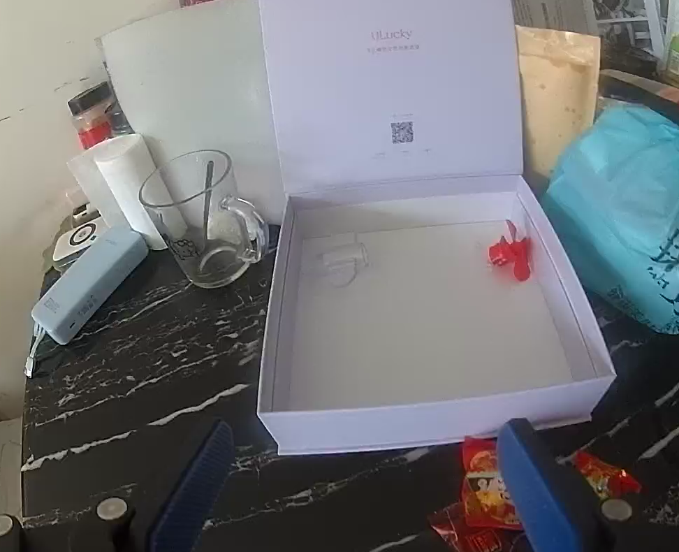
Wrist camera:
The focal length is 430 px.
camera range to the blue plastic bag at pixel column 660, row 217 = 225 millimetres
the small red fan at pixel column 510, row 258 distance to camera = 349 millimetres
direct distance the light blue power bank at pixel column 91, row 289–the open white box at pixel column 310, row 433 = 296 millimetres
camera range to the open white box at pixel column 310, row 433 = 257 millimetres
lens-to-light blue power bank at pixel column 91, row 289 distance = 400 millimetres
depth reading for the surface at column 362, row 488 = 255 millimetres
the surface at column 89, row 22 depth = 418 millimetres
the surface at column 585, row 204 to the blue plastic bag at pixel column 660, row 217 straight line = 80 millimetres
